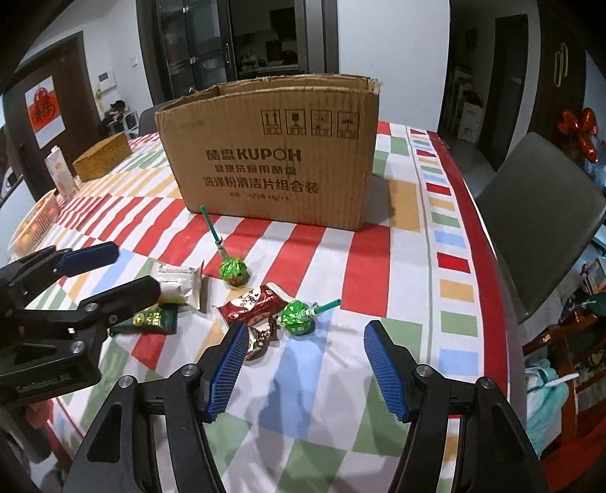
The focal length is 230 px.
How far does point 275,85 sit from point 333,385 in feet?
1.147

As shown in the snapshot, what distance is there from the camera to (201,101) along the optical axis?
16.0 centimetres

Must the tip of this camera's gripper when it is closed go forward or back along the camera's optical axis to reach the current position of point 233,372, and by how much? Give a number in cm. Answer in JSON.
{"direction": "back", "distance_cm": 3.9}

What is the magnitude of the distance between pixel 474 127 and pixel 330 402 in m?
3.638

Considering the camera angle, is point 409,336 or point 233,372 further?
point 409,336

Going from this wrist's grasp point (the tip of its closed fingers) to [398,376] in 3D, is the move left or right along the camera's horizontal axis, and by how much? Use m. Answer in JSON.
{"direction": "right", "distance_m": 0.033}

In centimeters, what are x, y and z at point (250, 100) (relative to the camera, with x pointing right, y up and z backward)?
(-4.6, 13.2, -15.5)

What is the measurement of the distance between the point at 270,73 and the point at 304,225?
3.554m

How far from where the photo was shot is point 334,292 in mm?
203

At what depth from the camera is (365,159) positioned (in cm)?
17.7

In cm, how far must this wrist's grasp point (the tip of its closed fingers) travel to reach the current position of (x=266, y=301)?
6.1

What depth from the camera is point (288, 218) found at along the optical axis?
0.256m

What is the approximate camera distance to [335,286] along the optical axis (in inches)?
8.13

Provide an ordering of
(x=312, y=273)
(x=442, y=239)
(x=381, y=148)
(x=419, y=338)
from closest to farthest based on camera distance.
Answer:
(x=419, y=338) < (x=312, y=273) < (x=442, y=239) < (x=381, y=148)

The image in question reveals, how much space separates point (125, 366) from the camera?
15.5 cm

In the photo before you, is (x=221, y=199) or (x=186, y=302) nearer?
(x=186, y=302)

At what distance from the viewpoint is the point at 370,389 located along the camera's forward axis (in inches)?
5.77

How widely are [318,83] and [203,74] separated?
1693 mm

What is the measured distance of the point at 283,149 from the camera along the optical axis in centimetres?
18.7

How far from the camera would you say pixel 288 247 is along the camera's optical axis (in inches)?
9.41

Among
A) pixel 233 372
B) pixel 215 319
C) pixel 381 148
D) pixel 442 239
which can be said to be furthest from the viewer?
pixel 381 148

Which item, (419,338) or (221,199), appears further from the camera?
(221,199)

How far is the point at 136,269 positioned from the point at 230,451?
0.751ft

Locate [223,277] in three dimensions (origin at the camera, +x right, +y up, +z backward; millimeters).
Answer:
(-74, -14, -201)

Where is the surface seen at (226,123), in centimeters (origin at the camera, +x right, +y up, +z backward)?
(-7.2, 12.3, -17.6)

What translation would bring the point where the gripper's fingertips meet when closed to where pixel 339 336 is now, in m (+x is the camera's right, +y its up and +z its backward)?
(0.025, -0.023, -0.047)

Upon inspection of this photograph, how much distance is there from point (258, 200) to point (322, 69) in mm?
1357
